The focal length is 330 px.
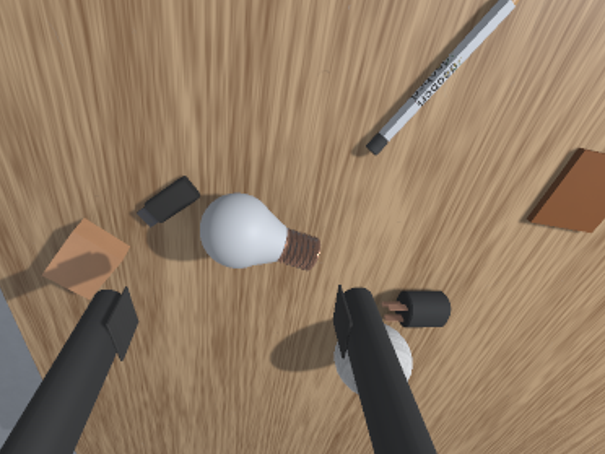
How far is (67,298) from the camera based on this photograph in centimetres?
25.6

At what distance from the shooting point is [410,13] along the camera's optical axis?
0.648 feet

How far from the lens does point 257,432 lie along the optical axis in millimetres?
398

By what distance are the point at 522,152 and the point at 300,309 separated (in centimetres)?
20.3

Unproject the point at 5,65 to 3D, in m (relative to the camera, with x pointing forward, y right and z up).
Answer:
(0.175, -0.166, 0.089)

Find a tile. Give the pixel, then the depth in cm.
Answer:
[587,191], 26.7 cm

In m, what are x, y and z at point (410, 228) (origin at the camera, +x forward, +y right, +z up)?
(0.268, 0.083, -0.003)

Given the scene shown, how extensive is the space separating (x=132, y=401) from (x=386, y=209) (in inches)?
13.39

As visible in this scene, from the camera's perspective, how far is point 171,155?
21.3 cm

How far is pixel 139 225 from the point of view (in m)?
0.233

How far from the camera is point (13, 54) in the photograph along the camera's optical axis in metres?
0.174

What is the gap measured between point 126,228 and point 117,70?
105 mm

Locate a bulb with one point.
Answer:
(252, 235)

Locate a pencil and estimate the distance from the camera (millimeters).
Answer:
(451, 64), 205 millimeters

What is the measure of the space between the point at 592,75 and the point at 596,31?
0.081ft

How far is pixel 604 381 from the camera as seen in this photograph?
420 millimetres

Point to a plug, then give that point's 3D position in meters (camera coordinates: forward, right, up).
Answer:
(169,202), at (0.219, -0.092, 0.016)

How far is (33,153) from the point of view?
198 millimetres

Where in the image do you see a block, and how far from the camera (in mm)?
[87, 259], 219 mm
